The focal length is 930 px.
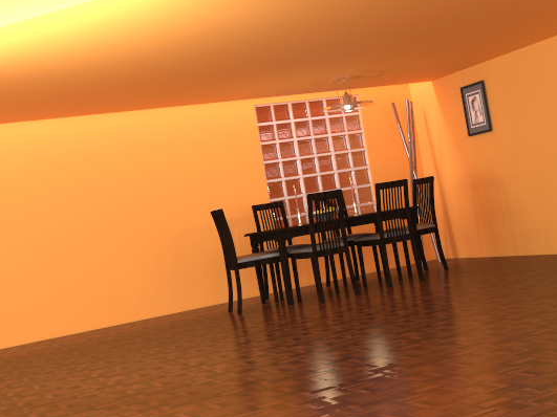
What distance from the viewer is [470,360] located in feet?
11.8

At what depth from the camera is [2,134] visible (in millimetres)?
7722

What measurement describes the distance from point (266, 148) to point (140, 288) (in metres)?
1.70

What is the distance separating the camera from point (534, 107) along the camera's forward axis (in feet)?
24.3

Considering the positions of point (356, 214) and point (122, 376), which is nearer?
point (122, 376)

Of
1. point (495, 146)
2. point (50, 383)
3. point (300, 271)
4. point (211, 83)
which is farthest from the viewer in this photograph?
point (300, 271)

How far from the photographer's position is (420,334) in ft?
14.7

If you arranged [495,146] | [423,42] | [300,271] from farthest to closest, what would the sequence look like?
[300,271] > [495,146] > [423,42]

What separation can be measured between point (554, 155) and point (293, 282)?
8.76 feet

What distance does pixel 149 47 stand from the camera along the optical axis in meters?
5.22

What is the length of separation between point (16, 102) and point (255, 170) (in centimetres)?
264

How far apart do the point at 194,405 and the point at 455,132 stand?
5.41 metres

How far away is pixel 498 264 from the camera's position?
24.3ft

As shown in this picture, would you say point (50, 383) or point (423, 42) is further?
point (423, 42)

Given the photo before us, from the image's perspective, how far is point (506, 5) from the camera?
550cm

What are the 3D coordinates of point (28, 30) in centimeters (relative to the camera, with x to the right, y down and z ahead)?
(-116, -83, 442)

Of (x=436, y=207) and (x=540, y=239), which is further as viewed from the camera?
(x=436, y=207)

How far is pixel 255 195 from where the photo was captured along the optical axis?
8489 mm

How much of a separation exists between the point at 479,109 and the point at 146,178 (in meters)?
2.97

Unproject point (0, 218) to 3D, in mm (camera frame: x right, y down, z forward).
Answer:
(-2201, 71, 7678)

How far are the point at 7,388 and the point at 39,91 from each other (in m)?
1.94

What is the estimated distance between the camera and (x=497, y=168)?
801cm

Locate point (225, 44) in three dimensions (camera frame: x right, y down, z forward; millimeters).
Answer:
(-311, -959, 5438)
